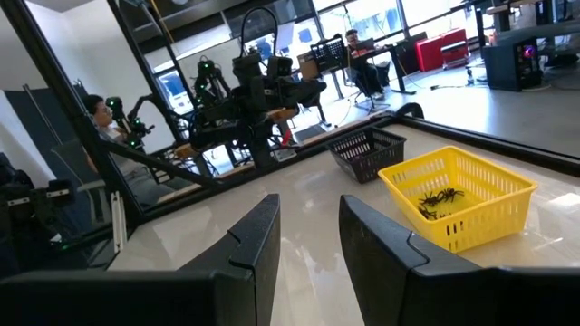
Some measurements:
Euclidean distance to the yellow basket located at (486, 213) from fingertips: 0.260 m
